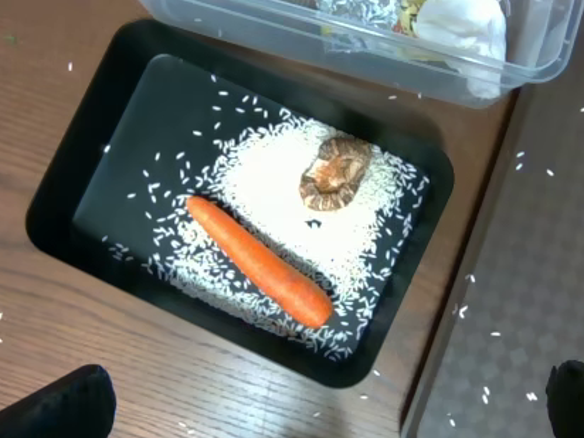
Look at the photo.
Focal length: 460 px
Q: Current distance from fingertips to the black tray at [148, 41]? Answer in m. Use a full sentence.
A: The gap between the jaw tips and the black tray at [148, 41] is about 0.352 m.
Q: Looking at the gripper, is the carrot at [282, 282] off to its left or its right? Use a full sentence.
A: Relative to the gripper, the carrot at [282, 282] is on the left.
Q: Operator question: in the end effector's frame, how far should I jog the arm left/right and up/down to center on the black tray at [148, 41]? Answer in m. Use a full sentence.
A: To line the gripper up with the black tray at [148, 41] in its own frame, it should move 0.146 m to the left and 0.043 m up.
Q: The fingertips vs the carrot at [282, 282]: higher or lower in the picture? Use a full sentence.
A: In the picture, the fingertips appear lower than the carrot at [282, 282].
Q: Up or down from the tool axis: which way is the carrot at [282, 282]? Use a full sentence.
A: In the gripper's own frame, the vertical direction toward the carrot at [282, 282] is down.
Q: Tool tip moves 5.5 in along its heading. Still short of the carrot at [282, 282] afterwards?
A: yes
